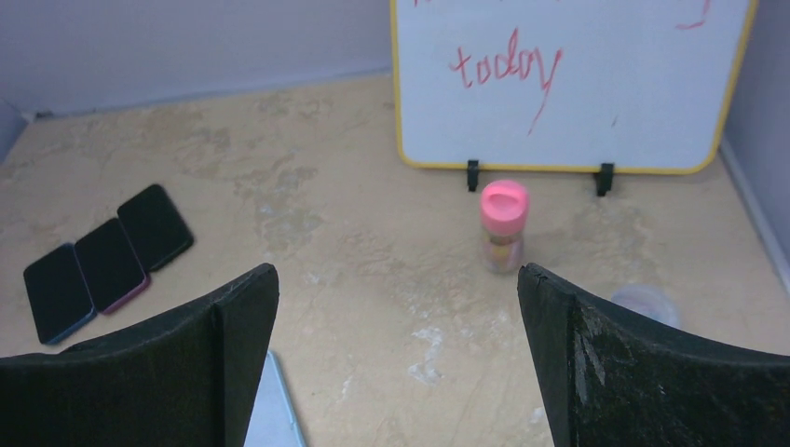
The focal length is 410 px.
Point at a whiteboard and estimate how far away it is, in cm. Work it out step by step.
Pixel: (568, 84)
Endpoints: (394, 97), (731, 97)
Size in the image = 731 − 394 = 337 px
Real size ≈ 35.1 cm
Distance from the camera = focal length × real size / size in the image = 410 × 35.1 / 337 = 42.7 cm
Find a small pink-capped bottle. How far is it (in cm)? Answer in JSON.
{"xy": [503, 226], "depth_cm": 35.1}
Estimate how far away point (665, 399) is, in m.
0.067
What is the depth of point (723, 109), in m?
0.406
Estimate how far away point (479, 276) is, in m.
0.449
